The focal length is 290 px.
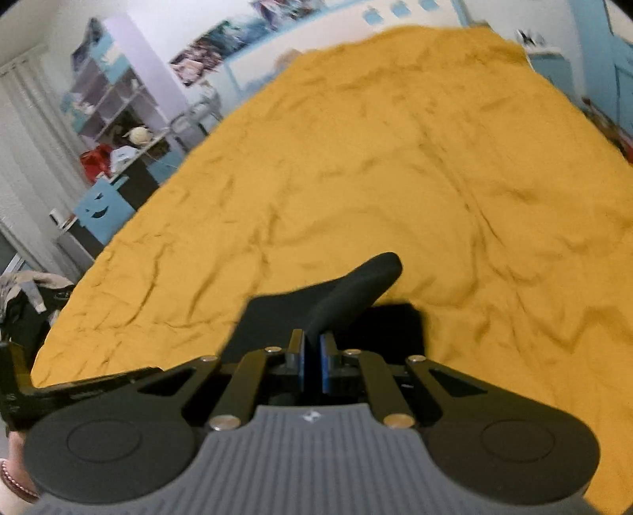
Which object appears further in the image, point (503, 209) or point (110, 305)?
point (110, 305)

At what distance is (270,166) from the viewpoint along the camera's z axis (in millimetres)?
777

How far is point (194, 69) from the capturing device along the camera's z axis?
5.440ft

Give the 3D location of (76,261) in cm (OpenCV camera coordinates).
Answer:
(-203.2, -3.3, 193.3)

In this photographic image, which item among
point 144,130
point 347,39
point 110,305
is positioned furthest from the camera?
point 144,130

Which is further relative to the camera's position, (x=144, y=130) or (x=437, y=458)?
(x=144, y=130)

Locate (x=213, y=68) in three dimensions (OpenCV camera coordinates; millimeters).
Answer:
(-702, -1373, 1638)

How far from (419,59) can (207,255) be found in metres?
1.03

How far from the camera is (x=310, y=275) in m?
0.40

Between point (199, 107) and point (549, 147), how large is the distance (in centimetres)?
193.8

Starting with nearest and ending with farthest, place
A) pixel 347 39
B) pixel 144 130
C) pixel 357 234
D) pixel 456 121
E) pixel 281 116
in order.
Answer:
pixel 357 234
pixel 456 121
pixel 281 116
pixel 347 39
pixel 144 130

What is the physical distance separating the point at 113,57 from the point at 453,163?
2.29 metres

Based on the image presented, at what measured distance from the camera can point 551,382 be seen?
0.548 ft

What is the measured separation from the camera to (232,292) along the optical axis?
18.07 inches

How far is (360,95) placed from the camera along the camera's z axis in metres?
0.90

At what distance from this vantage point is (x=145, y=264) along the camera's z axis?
0.70 metres

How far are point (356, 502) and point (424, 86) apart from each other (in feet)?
3.18

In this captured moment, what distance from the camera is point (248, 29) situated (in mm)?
1387

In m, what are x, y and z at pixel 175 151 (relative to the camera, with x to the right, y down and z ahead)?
(-0.956, -0.787, 1.784)

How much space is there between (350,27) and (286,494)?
1.84 m

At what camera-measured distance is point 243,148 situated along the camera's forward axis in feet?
3.39

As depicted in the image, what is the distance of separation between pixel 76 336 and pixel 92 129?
2.44 meters

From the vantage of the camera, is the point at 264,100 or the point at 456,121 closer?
the point at 456,121
